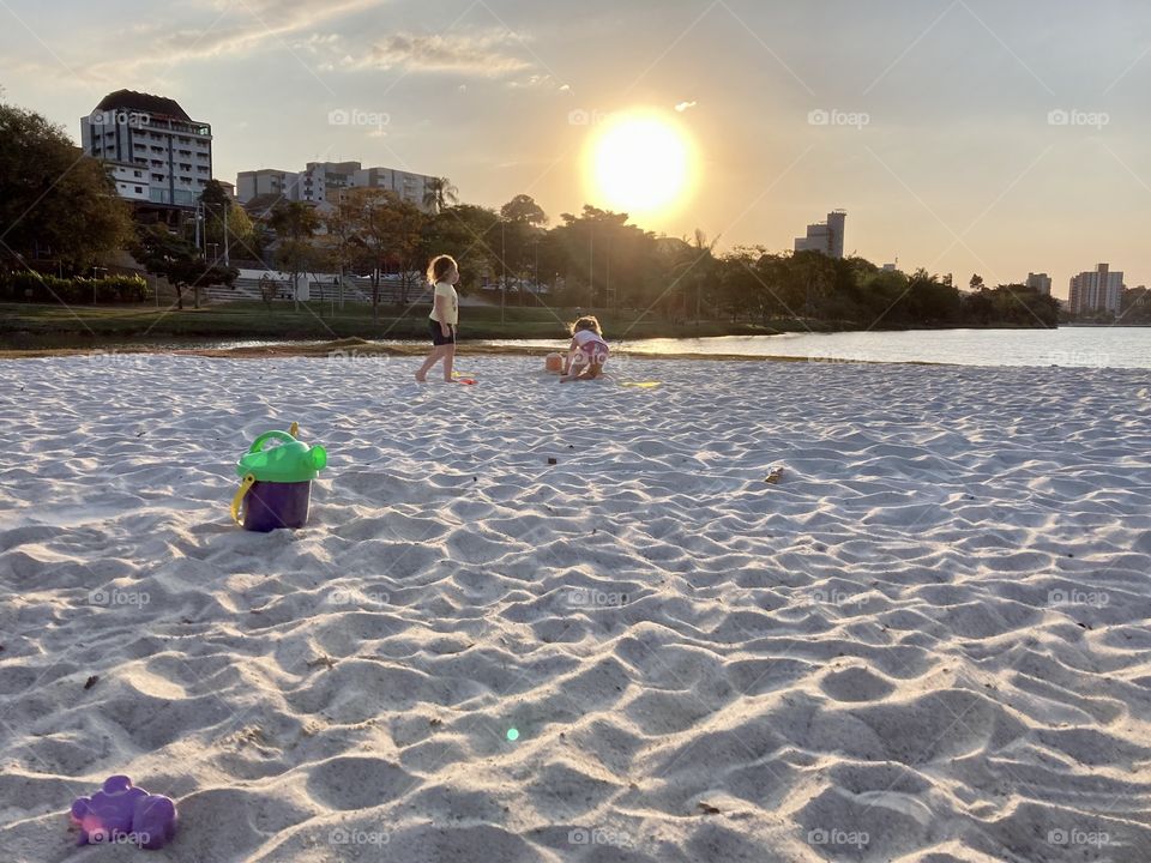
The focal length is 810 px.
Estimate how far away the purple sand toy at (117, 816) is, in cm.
212.5
